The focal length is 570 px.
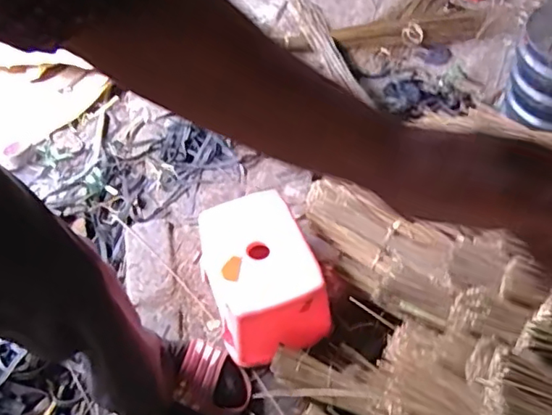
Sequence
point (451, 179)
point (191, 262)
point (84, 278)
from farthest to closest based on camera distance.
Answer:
point (191, 262) > point (84, 278) > point (451, 179)

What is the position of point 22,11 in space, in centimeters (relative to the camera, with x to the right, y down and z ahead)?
(-13.8, -10.7, 31.2)

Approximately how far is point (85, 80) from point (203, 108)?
1431mm

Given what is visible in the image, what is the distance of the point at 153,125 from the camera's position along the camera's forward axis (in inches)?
58.24

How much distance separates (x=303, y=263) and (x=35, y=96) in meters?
1.138

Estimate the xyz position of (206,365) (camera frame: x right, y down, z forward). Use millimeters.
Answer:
(-122, 275, 998)

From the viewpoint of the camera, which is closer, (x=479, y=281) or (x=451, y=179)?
(x=451, y=179)

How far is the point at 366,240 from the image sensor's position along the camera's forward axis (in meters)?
1.083

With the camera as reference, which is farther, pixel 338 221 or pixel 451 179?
pixel 338 221

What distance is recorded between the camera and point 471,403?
77.6 cm

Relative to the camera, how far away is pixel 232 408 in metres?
0.982

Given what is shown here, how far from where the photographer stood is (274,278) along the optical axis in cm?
100.0

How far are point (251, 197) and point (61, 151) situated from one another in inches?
27.38

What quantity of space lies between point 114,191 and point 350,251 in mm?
614

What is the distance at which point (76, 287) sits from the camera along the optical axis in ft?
2.180

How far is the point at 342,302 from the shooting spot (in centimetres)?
106.0

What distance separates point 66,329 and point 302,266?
1.411ft

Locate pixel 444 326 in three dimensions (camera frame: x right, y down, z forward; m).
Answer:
(0.240, 0.170, 0.816)

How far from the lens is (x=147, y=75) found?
0.397m

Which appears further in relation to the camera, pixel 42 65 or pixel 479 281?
pixel 42 65

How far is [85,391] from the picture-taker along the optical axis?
3.627 ft

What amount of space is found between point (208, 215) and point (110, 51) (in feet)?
2.422

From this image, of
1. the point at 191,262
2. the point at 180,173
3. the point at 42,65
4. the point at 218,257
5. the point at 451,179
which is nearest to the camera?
the point at 451,179
